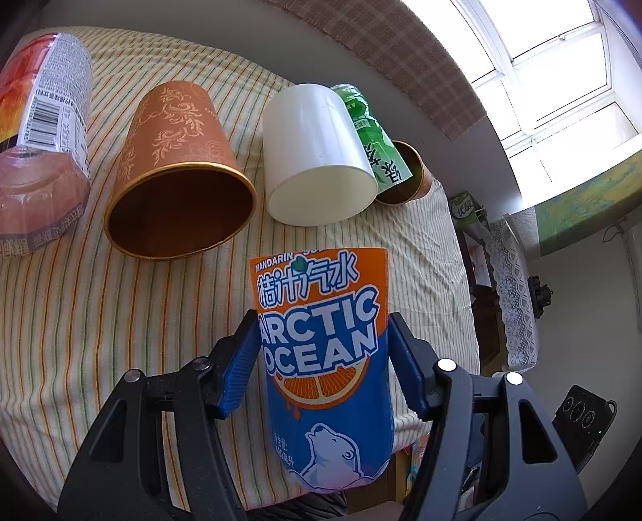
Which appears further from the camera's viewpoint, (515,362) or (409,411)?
(515,362)

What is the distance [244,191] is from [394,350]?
94 millimetres

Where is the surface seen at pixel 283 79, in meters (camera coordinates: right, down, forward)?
(-0.048, -0.214, 0.244)

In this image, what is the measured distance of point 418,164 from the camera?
8.73 inches

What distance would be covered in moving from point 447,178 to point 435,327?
0.541m

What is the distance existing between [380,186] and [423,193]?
95 millimetres

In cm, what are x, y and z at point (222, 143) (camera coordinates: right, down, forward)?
(-4.1, -4.7, 9.0)

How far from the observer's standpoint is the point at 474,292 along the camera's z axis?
2.721 feet

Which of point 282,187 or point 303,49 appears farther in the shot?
point 303,49

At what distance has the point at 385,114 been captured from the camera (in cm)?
42.0

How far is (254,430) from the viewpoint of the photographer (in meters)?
0.112

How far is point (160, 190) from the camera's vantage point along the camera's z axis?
10.8 centimetres

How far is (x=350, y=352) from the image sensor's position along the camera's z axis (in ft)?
0.273

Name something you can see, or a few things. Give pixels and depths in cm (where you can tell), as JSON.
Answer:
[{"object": "smooth white cup", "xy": [317, 156], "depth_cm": 12.4}, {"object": "matte brown paper cup", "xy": [181, 176]}, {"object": "orange-and-blue soda cup", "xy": [325, 361], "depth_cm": 8.3}]

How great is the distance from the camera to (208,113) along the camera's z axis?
9.6 centimetres

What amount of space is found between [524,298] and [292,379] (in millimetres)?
1173

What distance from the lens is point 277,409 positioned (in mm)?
90
